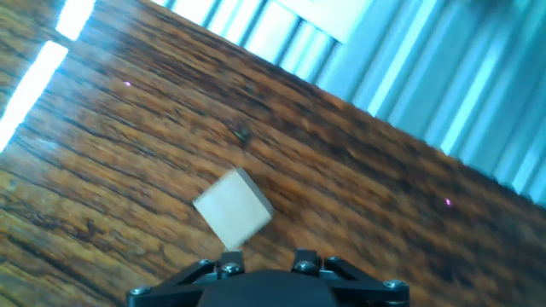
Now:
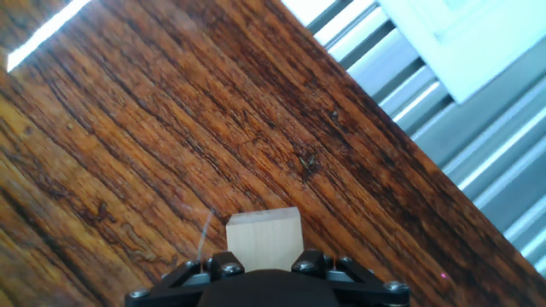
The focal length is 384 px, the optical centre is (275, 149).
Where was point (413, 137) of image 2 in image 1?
[318, 83]
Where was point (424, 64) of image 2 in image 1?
[304, 20]
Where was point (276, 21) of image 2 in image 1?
[175, 29]
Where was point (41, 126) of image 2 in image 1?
[21, 176]
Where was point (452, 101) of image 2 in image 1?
[338, 42]
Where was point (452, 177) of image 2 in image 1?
[361, 105]
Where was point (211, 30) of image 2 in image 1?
[124, 54]
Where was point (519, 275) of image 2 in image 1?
[446, 166]
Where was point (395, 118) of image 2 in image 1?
[297, 73]
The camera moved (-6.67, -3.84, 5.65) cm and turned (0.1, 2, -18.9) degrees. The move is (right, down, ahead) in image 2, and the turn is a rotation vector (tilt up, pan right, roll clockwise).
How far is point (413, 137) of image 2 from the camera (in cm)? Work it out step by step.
Match in image 1: (318, 83)
Lens distortion: small
Without the rotation = (318, 83) rotated by (-0.1, -2, 18.9) degrees = (324, 99)
Parallax in x = 324 - 413 = -89 px
Pixels from centre = 324 - 275 = 49 px
Depth = (focal length * move right - pixels from centre * move ahead) / parallax = (384 * (-6.67) - 49 * 5.65) / (-89) = (-2561.28 - 276.85) / (-89) = -2838.13 / (-89) = 31.9 cm
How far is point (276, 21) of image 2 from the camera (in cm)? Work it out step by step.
Match in image 1: (175, 29)
Lens distortion: small
Without the rotation = (175, 29) rotated by (-0.1, -2, 18.9) degrees = (206, 0)
Parallax in x = 206 - 276 = -70 px
Pixels from centre = 206 - 275 = -69 px
Depth = (focal length * move right - pixels from centre * move ahead) / parallax = (384 * (-6.67) - (-69) * 5.65) / (-70) = (-2561.28 - (-389.85)) / (-70) = -2171.43 / (-70) = 31.0 cm
